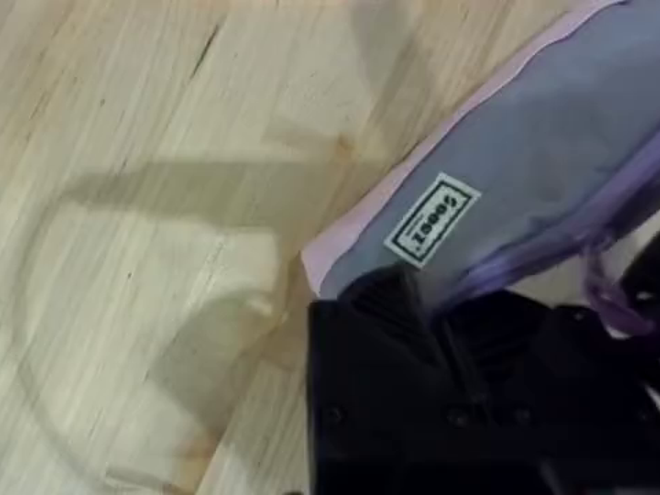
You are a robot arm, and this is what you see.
1. From this vantage point, how far off is pixel <389, 224>, in cm? Just the number.
20.1
2. Please verify whether the lens is less than 35 cm from pixel <36, 433>.
yep
3. How far does the camera sit from pixel <3, 422>, in cm? Just the number.
23.4
4. Pixel <105, 444> farther than pixel <369, 283> by, in cm? Just the number.
6.8
5. What's the depth of pixel <96, 242> in this frame, in cm? Just the number.
24.4
6. How far apart are pixel <389, 224> and pixel <238, 341> in real space, point to point, in cm? Just the number.
10.5
7. How far does pixel <238, 341> lie from the point of view of this shot, in cm? Just the number.
25.4
